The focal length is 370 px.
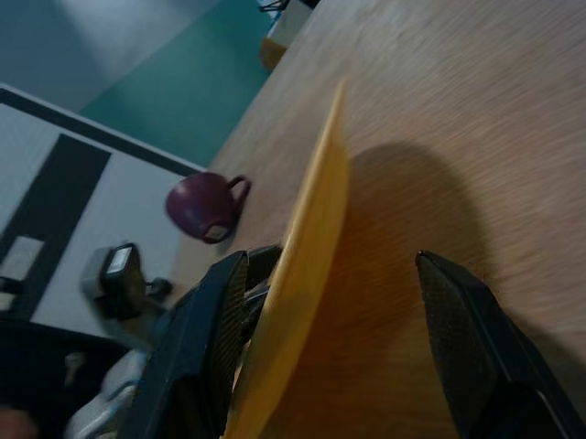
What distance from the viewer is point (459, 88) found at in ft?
0.568

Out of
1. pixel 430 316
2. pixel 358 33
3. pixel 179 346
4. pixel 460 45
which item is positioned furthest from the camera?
pixel 358 33

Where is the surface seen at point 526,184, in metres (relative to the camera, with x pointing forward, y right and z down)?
(0.119, 0.075, -0.010)

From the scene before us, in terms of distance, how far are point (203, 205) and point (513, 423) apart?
0.383 metres

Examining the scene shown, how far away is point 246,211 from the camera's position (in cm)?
43.4

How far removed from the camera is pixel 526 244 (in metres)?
0.111

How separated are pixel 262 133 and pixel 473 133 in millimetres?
384

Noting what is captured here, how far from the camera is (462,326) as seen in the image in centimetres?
7.8

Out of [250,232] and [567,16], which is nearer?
[567,16]

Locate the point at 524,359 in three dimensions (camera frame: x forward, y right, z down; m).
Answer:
(0.068, 0.042, 0.026)

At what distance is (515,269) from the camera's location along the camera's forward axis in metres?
0.110

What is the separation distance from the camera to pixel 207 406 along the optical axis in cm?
6.9

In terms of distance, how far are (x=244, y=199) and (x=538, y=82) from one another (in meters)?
0.358

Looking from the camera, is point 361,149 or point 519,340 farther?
point 361,149

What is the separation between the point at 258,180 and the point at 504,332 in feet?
1.269

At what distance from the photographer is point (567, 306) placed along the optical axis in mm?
95

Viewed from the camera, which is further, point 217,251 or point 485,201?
point 217,251

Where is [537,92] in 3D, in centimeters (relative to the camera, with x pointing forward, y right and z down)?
(13.1, 8.6, -4.3)

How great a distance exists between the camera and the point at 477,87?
0.162 metres

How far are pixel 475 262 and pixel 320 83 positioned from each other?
29.1 cm

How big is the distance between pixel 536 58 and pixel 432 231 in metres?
0.074

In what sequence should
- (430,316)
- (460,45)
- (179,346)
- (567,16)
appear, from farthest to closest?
(460,45) → (567,16) → (430,316) → (179,346)

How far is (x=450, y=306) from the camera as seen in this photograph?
0.085 m
